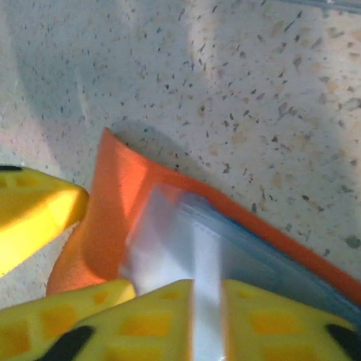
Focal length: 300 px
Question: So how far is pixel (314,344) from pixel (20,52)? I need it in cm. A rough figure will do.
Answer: ~27 centimetres

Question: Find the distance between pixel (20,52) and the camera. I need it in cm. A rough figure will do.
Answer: ~24 centimetres

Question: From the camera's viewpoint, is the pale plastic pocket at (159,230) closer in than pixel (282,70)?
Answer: nope

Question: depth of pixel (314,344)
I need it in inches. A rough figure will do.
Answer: ~2 inches

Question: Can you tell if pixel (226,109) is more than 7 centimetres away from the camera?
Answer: yep

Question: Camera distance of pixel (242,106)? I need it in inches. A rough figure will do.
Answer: ~4 inches

